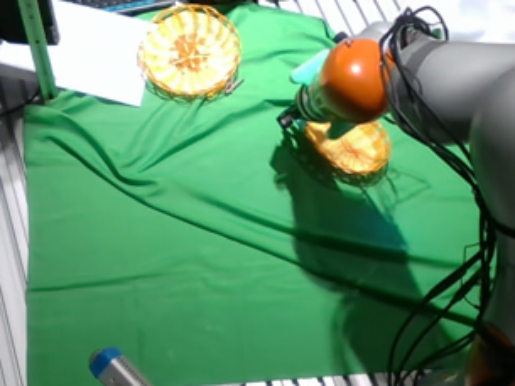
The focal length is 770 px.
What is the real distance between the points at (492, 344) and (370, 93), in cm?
38.5
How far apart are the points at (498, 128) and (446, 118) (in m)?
0.16
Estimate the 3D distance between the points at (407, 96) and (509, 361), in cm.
34.9
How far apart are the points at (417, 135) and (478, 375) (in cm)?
31.4
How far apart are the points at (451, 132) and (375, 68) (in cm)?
19.8
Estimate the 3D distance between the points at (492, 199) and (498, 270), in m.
0.14
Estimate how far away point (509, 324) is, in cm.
92.5
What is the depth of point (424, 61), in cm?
95.5
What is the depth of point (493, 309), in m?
0.95
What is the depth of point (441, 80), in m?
0.93
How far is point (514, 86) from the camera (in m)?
0.78
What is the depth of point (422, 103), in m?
0.94
